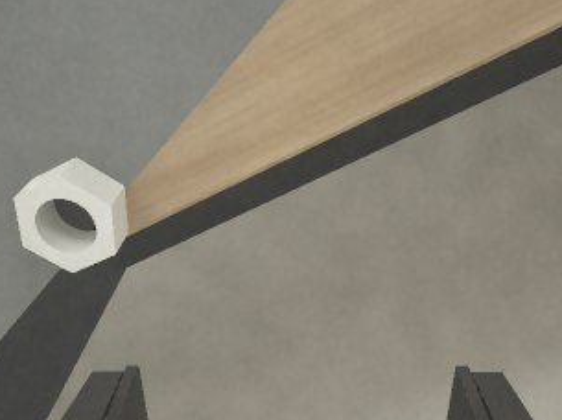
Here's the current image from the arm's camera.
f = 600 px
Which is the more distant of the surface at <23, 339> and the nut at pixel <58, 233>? surface at <23, 339>
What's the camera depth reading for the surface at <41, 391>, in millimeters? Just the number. 1492
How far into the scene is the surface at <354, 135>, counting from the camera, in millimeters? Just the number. 1163
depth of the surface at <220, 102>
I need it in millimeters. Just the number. 202
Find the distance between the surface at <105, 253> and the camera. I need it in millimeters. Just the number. 209
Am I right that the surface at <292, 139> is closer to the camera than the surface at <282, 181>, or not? yes
